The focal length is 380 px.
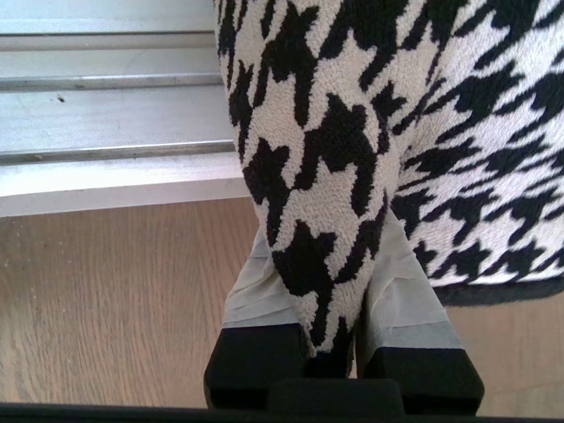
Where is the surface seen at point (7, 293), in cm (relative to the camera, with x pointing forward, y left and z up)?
(29.7, 21.3, -6.4)

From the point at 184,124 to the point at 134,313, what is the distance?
0.552ft

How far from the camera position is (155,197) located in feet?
0.858

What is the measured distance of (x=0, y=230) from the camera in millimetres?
254

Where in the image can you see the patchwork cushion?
(498, 147)

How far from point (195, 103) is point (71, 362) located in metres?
0.234

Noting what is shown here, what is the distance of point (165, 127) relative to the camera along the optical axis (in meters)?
0.234

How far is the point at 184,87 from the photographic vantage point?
0.233 m

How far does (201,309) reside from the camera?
319 mm

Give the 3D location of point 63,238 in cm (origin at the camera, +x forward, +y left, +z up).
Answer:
(29.9, 17.0, -2.1)

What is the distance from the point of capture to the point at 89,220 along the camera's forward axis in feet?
0.984

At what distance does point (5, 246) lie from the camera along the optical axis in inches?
10.25

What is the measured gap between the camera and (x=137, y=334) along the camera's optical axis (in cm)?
31.4

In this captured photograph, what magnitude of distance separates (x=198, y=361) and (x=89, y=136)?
7.87 inches

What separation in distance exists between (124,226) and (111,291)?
54mm

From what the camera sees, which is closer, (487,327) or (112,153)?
(112,153)

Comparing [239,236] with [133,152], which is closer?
[133,152]
